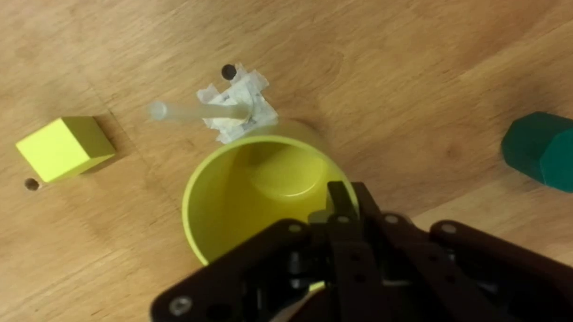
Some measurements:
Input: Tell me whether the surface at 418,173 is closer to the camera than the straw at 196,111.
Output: nope
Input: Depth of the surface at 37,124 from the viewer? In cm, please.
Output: It's 22.4 cm away.
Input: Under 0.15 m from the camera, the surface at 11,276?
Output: nope
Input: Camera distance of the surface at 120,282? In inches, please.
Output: Roughly 10.3 in.
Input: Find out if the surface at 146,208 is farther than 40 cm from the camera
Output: nope
